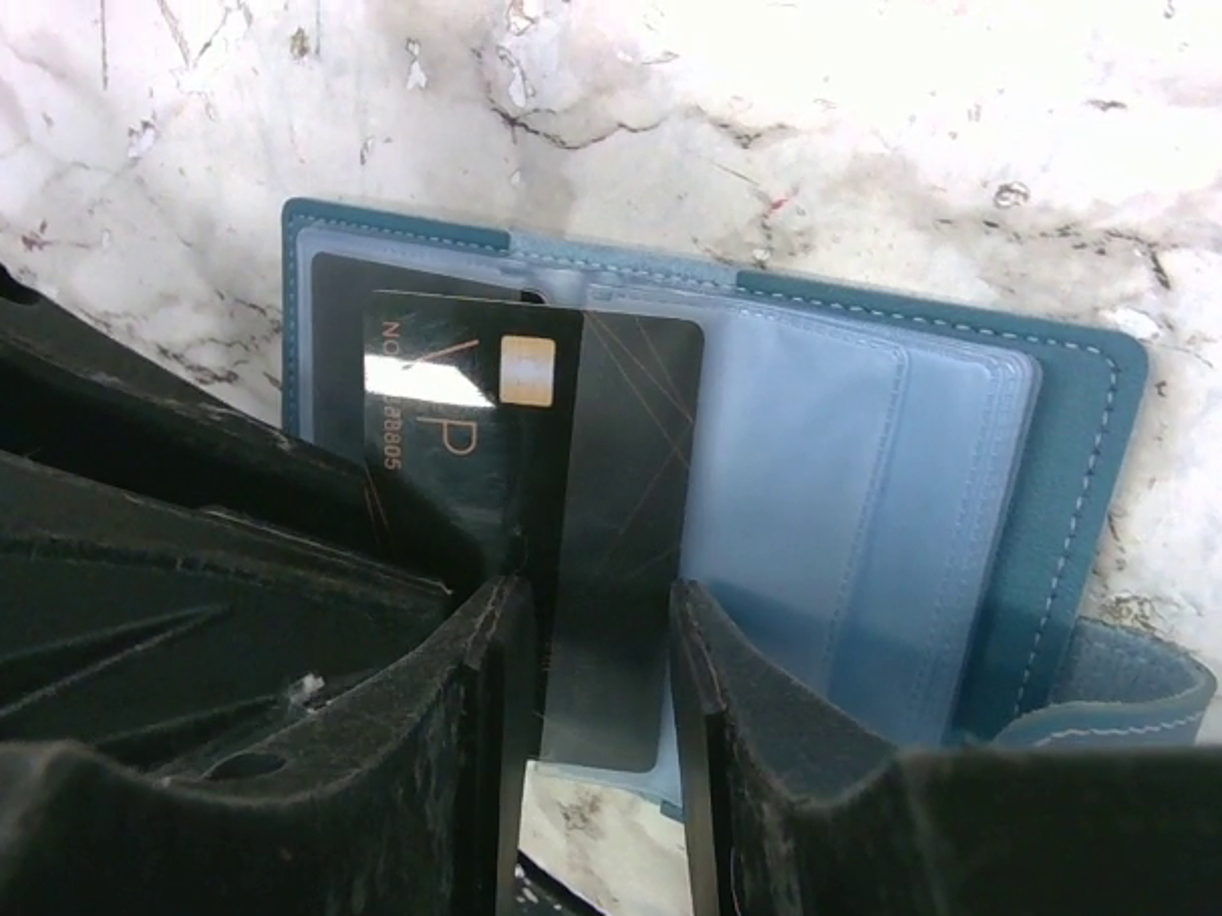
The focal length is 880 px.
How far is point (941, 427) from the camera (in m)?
0.120
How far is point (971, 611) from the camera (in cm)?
12.3
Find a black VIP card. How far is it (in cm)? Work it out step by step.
Pixel: (528, 397)
Endpoints: (375, 517), (679, 548)
Apparent size = sqrt((679 - 375)^2 + (548 - 517)^2) = 306 px
Actual size ≈ 5.4 cm
Distance = focal length * actual size / apparent size = 880 * 5.4 / 306 = 15.5 cm
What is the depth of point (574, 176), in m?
0.147
